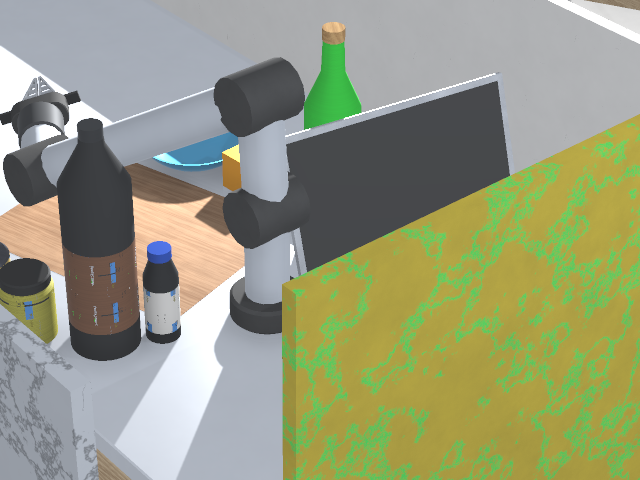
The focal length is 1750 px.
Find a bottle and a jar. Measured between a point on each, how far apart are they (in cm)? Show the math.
Bottle: at (99, 248), depth ≈ 205.9 cm
Jar: at (30, 296), depth ≈ 212.4 cm
Difference across the image ≈ 10.9 cm
Depth difference = 212.4 − 205.9 = 6.5 cm
Straight-line distance = √(difference across the image² + depth difference²) = √(10.9² + 6.5²) = 12.7 cm
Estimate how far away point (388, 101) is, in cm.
270.0
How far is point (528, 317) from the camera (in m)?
1.834
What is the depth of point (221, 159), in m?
2.539
